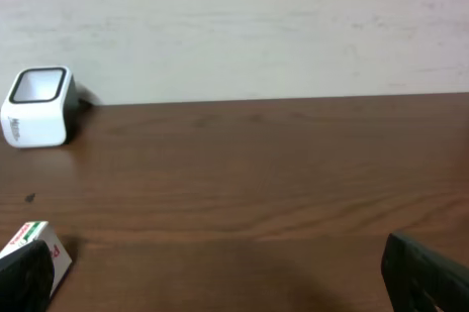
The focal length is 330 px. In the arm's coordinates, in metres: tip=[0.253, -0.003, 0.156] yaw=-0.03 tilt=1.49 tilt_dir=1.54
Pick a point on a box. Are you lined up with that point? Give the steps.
Box: at (35, 229)
Spot straight below the gripper: below the image
Gap right in the image ≈ -0.147 m
Gap up in the image ≈ 0.133 m
Image right, in the arm's axes = (cos(yaw), sin(yaw)) = (cos(-0.03), sin(-0.03)) = (1.000, -0.030)
Image up, in the arm's axes = (-sin(yaw), cos(yaw)) = (0.030, 1.000)
Move = gap right × image right + gap up × image up = -0.147 × (1.000, -0.030) + 0.133 × (0.030, 1.000) = (-0.143, 0.137) m
Target = tip + move = (0.253, -0.003) + (-0.143, 0.137) = (0.110, 0.134) m
Distance to move = √((-0.143)² + 0.137²) = 0.198 m
Lined up (within 0.02 m)? 0.198 ≥ 0.02, so no
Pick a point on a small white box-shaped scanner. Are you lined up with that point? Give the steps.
Small white box-shaped scanner: at (39, 106)
Spot straight below the gripper: below the image
Gap right in the image ≈ -0.246 m
Gap up in the image ≈ 0.363 m
Image right, in the arm's axes = (cos(yaw), sin(yaw)) = (cos(-0.03), sin(-0.03)) = (1.000, -0.030)
Image up, in the arm's axes = (-sin(yaw), cos(yaw)) = (0.030, 1.000)
Move = gap right × image right + gap up × image up = -0.246 × (1.000, -0.030) + 0.363 × (0.030, 1.000) = (-0.235, 0.370) m
Target = tip + move = (0.253, -0.003) + (-0.235, 0.370) = (0.018, 0.367) m
Distance to move = √((-0.235)² + 0.370²) = 0.438 m
Lined up (within 0.02 m)? 0.438 ≥ 0.02, so no
